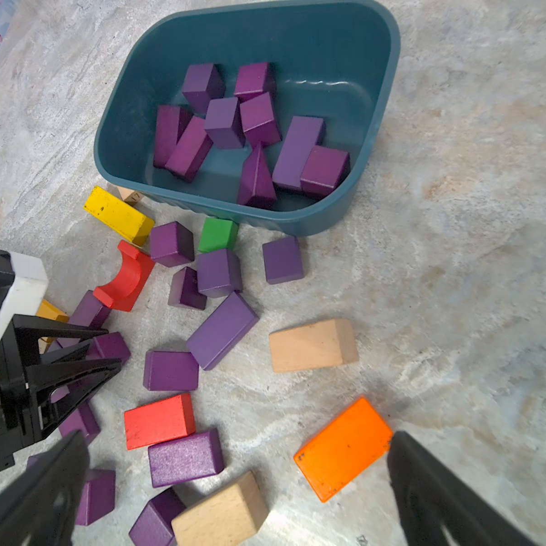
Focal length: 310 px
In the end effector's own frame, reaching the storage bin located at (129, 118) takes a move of 115 mm left, 79 mm up and 268 mm forward.
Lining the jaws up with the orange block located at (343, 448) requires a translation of 63 mm right and 95 mm down.
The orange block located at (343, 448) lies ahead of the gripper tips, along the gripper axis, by 68 mm.
